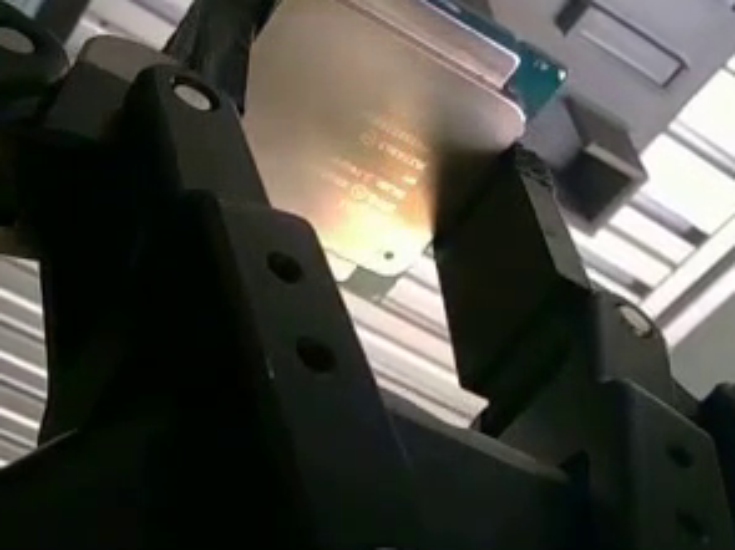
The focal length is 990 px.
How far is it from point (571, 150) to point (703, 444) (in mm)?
366

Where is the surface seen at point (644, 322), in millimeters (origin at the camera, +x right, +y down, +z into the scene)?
(34, 5, 124)

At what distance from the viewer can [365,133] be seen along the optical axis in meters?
0.143

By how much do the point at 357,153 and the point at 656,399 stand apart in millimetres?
61

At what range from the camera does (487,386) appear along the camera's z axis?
0.134 meters

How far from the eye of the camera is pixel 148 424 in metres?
0.079

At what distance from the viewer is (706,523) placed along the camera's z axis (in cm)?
8.9

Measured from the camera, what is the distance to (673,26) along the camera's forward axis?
413mm

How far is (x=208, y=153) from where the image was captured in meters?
0.099

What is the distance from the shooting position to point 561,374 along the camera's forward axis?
116 mm

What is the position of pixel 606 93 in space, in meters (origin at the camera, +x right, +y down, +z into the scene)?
(0.106, -0.081, 0.434)

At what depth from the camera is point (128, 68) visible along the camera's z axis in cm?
11.7

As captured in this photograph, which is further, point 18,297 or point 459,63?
point 18,297

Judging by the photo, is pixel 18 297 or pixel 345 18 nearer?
pixel 345 18

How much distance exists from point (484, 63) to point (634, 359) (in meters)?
0.048

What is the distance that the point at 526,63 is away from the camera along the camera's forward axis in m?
0.140

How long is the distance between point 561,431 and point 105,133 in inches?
2.27

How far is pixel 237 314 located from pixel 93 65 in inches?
1.94

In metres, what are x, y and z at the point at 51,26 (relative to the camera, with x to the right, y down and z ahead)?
(-0.128, -0.100, 0.385)

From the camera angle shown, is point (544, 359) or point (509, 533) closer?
point (509, 533)

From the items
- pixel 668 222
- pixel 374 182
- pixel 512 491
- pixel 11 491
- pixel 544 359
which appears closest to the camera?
pixel 11 491

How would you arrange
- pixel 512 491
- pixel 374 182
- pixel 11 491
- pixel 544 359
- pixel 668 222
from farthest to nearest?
pixel 668 222, pixel 374 182, pixel 544 359, pixel 512 491, pixel 11 491

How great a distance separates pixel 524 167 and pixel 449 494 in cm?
7.3
